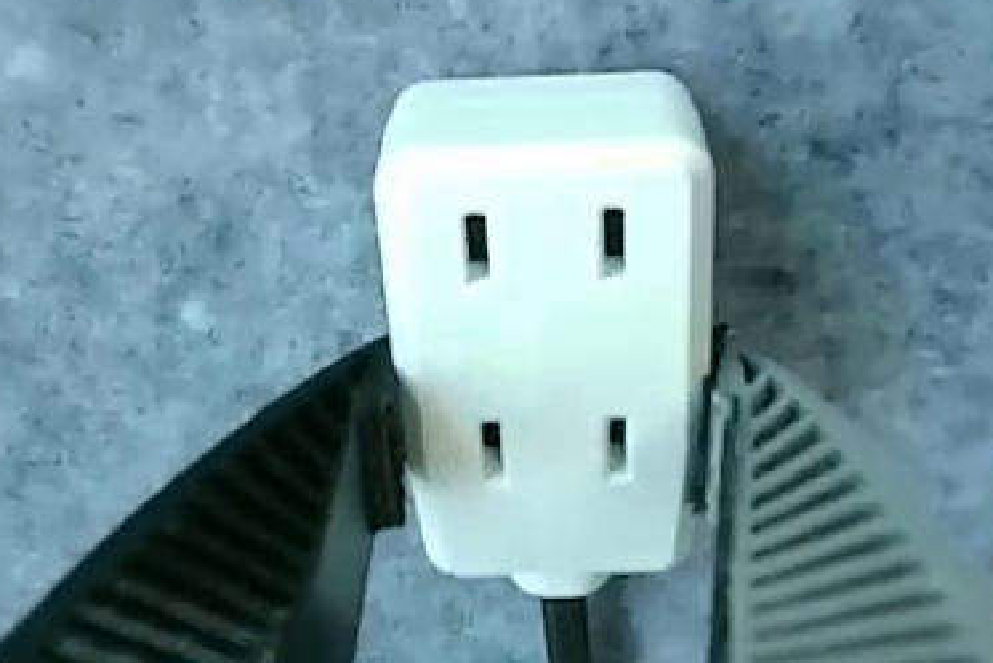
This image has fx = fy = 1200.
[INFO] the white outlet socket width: 0.03 m.
